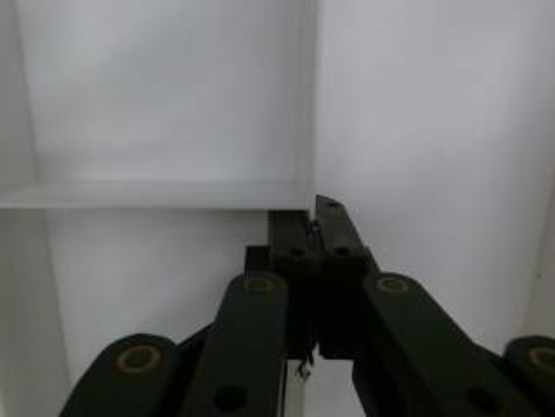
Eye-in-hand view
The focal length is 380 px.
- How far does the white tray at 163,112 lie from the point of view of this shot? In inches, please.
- 4.0 in.
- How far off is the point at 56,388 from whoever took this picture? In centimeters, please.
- 11.8 cm.
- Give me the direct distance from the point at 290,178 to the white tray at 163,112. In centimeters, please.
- 4.0 cm.
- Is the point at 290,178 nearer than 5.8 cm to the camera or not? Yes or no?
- No.
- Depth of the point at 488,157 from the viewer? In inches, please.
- 4.5 in.
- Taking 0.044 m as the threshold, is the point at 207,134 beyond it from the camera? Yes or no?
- Yes.
